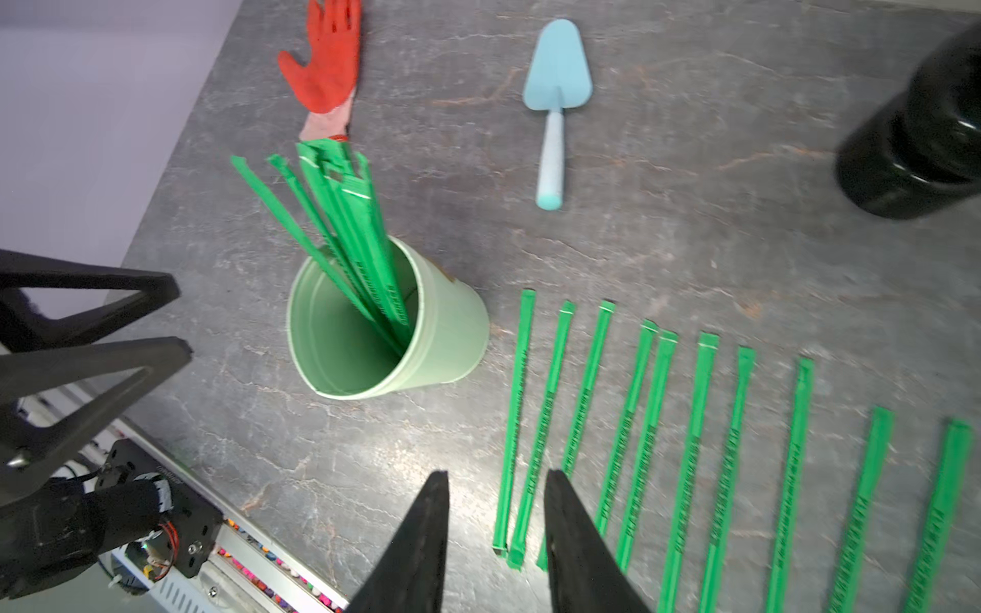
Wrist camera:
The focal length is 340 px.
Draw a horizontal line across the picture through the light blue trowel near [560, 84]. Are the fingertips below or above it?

In the picture, the fingertips are below the light blue trowel near [560, 84].

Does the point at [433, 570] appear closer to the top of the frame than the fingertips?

No.

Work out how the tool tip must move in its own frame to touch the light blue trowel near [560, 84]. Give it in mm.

The TCP reaches the light blue trowel near [560, 84] after a tool-frame translation of 70 millimeters to the right, 115 millimeters up and 376 millimeters forward.

